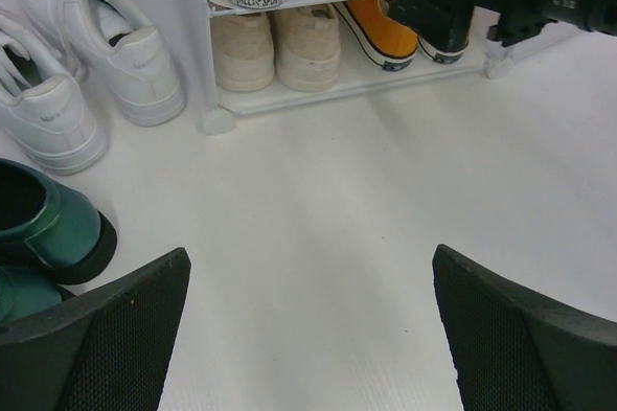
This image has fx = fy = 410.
Operator: If the green shoe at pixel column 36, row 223 stays put, does the sneaker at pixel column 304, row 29 need a nudge closer to the camera or farther from the camera to meet it?
[1] farther [2] closer
Robot: 2
Operator: hey, in this photo is the sneaker on the left or right side of the green shoe?
[1] right [2] left
Robot: 1
Operator: If you start at the sneaker and move toward the green shoe in the picture, do you go down or up?
[1] up [2] down
Robot: 2
